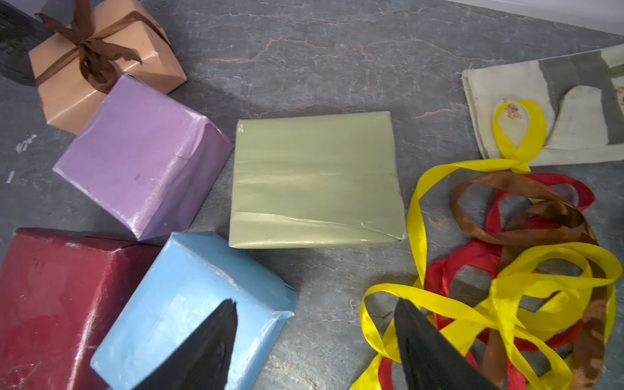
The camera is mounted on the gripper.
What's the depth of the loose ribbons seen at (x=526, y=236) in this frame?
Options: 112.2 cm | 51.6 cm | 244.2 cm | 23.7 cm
23.7 cm
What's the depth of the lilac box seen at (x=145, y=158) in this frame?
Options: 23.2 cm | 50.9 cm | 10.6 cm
23.2 cm
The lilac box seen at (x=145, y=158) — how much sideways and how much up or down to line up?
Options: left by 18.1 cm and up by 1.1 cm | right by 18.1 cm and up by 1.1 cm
left by 18.1 cm and up by 1.1 cm
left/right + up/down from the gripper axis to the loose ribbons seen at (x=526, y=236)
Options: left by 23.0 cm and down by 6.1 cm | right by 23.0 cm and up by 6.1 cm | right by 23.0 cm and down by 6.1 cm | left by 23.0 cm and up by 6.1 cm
right by 23.0 cm and down by 6.1 cm
